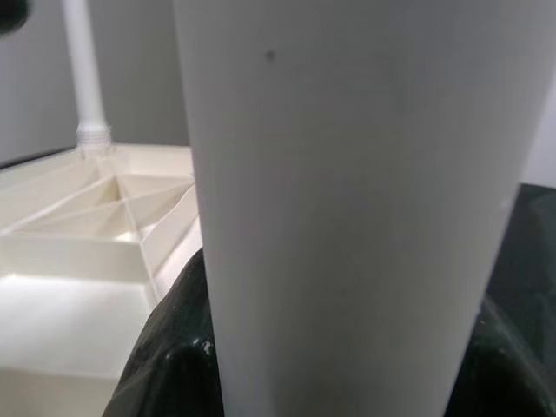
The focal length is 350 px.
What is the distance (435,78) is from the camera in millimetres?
43

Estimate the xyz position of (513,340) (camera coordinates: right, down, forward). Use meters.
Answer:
(0.040, 0.023, 0.059)

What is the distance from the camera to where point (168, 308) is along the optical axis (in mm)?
63

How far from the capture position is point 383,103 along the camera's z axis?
4.3 cm

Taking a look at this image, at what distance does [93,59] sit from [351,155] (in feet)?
1.980

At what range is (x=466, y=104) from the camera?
0.145 ft

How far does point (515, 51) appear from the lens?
0.138 feet

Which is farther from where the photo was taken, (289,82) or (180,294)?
(180,294)

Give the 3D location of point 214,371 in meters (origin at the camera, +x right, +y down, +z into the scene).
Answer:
(-0.011, 0.029, 0.060)

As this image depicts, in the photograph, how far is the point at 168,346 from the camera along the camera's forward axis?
5.7cm

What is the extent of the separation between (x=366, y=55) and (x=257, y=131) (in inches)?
0.65

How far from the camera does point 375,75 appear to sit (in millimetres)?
42

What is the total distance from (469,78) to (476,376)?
0.050 metres

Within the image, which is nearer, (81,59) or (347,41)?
(347,41)

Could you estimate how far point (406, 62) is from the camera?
0.042 metres

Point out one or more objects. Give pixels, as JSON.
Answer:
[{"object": "leg", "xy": [347, 208]}]

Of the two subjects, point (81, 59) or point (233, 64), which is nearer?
point (233, 64)
